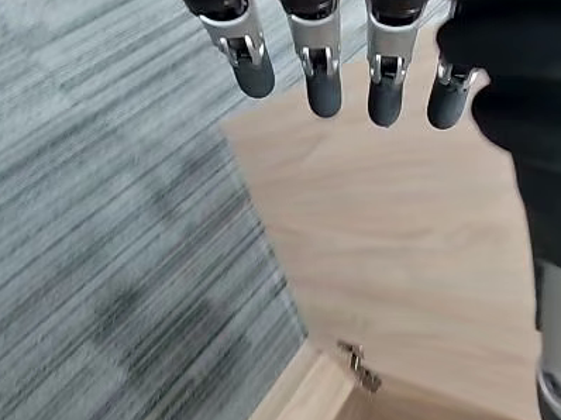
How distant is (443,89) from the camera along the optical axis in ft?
0.476

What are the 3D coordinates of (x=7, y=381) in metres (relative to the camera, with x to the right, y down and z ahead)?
(-0.309, 0.198, 0.562)

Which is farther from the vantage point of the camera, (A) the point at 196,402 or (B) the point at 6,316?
(A) the point at 196,402

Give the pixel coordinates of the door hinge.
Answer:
(354, 364)

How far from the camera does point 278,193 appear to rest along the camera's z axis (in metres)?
0.631

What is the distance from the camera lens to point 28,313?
0.577 m

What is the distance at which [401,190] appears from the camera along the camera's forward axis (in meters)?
0.440

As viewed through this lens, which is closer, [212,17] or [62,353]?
[212,17]

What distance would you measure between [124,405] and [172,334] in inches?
4.09

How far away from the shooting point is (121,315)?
62.8 cm

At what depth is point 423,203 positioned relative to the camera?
423 millimetres

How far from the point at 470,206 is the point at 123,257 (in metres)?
0.460

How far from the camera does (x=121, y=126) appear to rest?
0.642 m

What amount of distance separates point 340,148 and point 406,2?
0.360 meters

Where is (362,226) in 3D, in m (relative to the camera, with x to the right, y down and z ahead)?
(0.098, 0.019, 0.513)

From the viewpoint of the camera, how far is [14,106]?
58.4 cm

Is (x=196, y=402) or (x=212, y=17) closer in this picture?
(x=212, y=17)

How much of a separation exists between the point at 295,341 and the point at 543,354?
716mm
